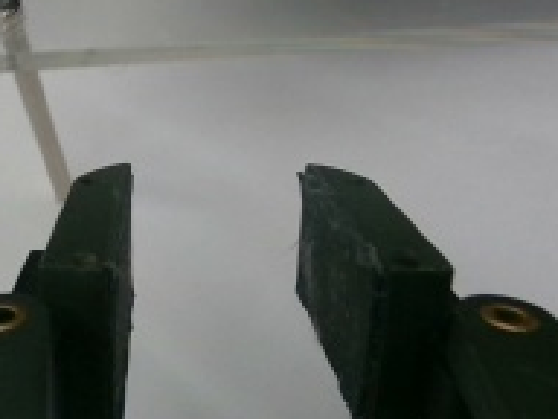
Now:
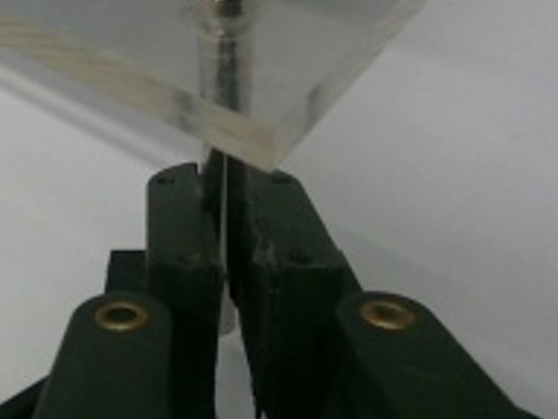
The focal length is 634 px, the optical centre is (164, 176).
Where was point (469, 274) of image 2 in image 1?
[548, 39]
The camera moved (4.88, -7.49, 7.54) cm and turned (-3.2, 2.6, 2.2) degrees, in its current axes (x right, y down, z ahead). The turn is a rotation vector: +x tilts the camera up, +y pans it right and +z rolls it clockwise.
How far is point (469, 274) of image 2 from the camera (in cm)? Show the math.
Match in image 1: (548, 39)
Lens distortion: small
Without the rotation = (548, 39) rotated by (3.2, -2.6, -2.2) degrees = (509, -9)
Disparity in y = -9 − 274 = -283 px
Pixels from centre = -9 − 176 = -185 px
Depth = (focal length × move down − pixels from centre × move ahead) ÷ disparity = (634 × (-7.49) − (-185) × 7.54) ÷ (-283) = (-4748.66 − (-1394.9)) ÷ (-283) = -3353.76 ÷ (-283) = 11.9 cm
